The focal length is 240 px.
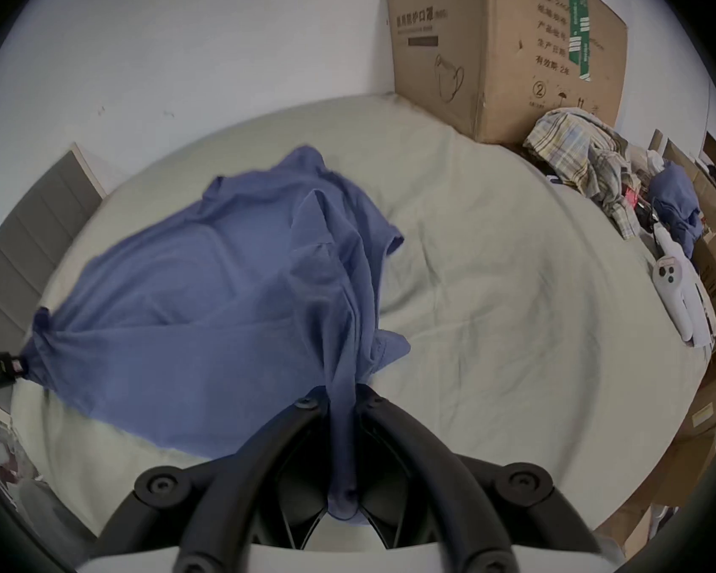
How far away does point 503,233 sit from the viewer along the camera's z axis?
0.238 meters

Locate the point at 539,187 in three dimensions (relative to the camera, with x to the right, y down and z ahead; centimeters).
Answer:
(29.0, -15.5, 29.4)

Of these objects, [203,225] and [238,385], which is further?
[203,225]

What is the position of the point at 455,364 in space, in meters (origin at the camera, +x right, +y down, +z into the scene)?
(0.073, 0.058, 0.165)

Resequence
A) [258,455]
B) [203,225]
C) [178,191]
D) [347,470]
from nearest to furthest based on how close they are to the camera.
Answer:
[258,455], [347,470], [203,225], [178,191]

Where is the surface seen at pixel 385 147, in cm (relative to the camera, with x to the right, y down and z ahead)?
(5.1, -24.7, 38.2)

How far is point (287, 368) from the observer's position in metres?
0.170

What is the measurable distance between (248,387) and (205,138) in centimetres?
94.6

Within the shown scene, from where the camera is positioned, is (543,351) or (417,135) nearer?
(543,351)

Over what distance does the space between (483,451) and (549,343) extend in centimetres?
10.7

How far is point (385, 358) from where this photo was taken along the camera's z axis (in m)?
0.173

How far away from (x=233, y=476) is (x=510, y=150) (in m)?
0.578

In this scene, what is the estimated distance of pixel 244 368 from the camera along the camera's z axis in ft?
0.568

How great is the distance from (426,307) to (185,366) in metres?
0.220

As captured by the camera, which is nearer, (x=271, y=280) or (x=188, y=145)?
(x=271, y=280)

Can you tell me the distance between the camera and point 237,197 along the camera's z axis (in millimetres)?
292

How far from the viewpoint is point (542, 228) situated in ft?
0.786

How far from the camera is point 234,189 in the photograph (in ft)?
0.968

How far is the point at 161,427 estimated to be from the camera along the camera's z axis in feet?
0.454

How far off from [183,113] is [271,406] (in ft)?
3.584

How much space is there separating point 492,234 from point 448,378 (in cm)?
16.9

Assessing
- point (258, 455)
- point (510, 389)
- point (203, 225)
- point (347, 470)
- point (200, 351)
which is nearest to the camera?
point (258, 455)

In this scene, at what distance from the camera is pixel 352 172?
33.2 centimetres
